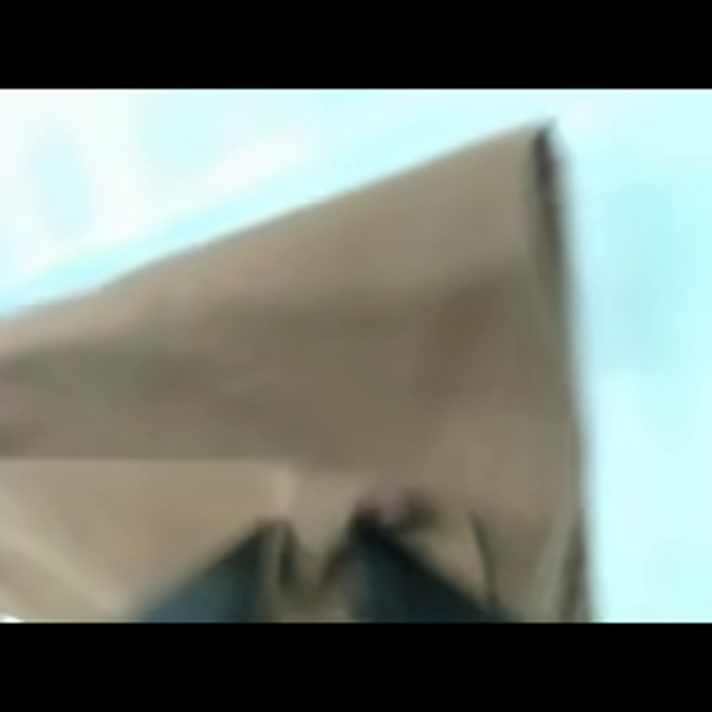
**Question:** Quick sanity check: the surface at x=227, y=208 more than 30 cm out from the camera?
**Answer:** no

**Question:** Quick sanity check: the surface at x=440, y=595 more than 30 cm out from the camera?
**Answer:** no

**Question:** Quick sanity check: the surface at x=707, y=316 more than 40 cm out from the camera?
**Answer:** no

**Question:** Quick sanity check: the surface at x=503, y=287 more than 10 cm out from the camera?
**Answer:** yes

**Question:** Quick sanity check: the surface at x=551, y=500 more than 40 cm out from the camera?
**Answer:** no

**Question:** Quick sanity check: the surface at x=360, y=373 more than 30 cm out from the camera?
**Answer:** no

